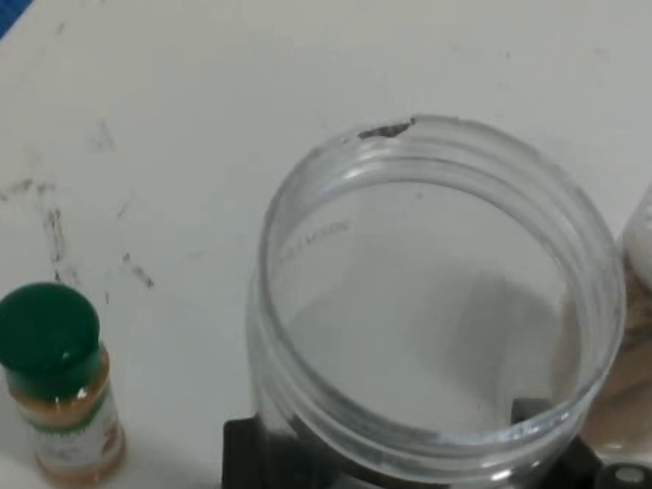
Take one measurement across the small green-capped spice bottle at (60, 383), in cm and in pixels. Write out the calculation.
Real size: about 3.4 cm
Edges: (16, 402), (108, 364)
Size in pixels = sqrt((108 - 16)^2 + (402 - 364)^2) = 100 px
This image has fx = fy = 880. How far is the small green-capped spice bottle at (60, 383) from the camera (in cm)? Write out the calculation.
Distance from the camera = focal length * real size / size in pixels = 880 * 3.4 / 100 = 29.9 cm
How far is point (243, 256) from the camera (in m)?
0.439
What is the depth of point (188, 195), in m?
0.459
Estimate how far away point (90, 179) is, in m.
0.463
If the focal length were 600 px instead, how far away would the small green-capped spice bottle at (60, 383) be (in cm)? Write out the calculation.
Distance from the camera = focal length * real size / size in pixels = 600 * 3.4 / 100 = 20.4 cm
